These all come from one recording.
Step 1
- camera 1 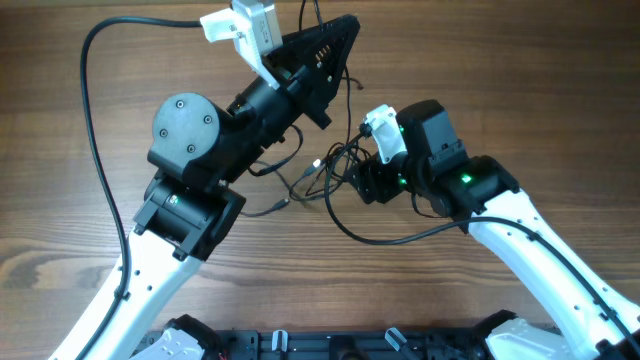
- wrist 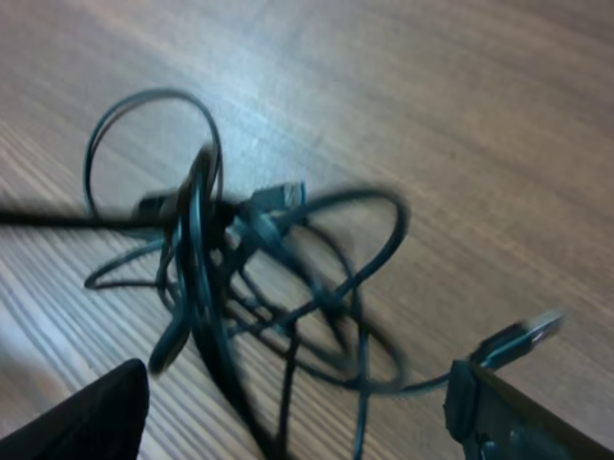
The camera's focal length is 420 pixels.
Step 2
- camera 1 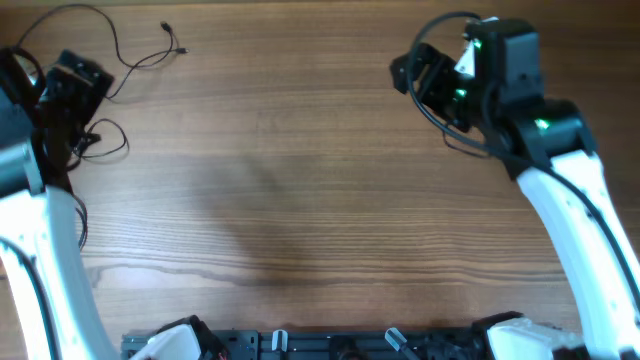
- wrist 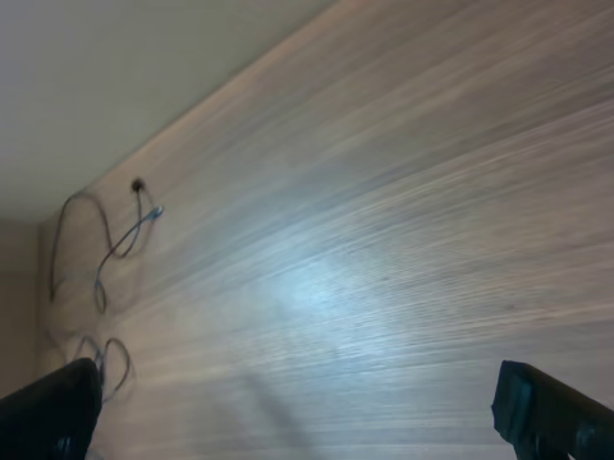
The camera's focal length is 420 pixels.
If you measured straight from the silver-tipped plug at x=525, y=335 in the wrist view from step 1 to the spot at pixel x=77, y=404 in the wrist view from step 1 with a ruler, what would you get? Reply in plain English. I'd say 23.3 cm.
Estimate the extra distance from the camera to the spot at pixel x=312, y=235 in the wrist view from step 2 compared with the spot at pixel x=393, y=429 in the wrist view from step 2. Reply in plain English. 8.0 cm, approximately.
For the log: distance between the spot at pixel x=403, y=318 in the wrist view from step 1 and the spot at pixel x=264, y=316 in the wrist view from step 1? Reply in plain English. About 8.9 cm.
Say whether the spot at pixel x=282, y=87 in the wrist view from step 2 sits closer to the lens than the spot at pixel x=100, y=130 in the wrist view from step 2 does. yes
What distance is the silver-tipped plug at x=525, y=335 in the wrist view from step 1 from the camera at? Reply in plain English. Its depth is about 23.4 cm.
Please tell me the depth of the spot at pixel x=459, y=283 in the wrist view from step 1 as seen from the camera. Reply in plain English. Somewhere near 24.8 cm.
